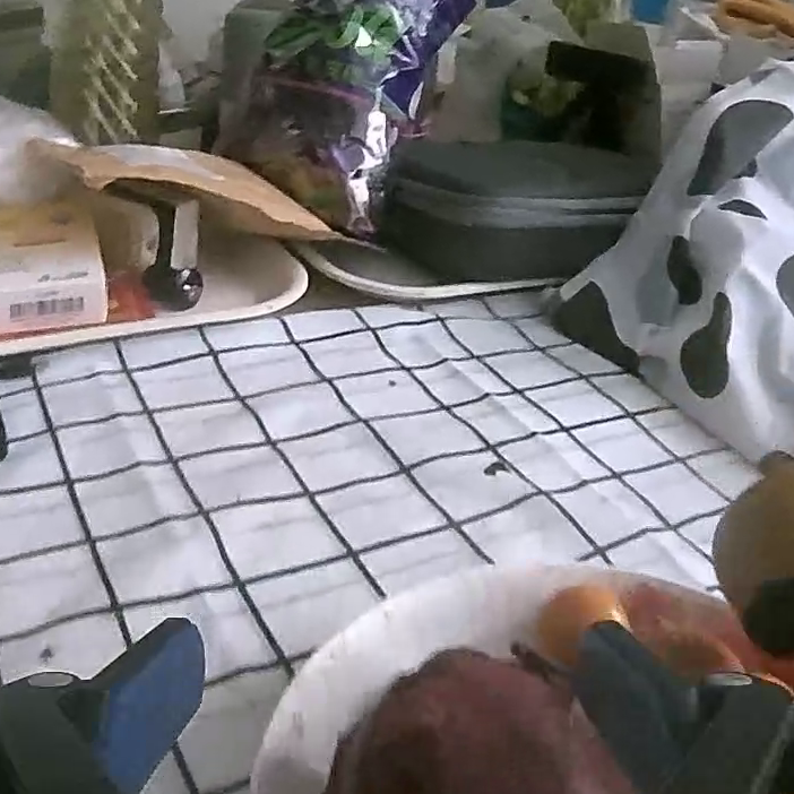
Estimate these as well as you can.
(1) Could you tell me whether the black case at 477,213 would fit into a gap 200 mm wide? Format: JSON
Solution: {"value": true}
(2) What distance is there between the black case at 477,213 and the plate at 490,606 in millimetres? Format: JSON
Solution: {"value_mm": 289}
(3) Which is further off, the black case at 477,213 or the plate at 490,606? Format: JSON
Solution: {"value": "black case"}
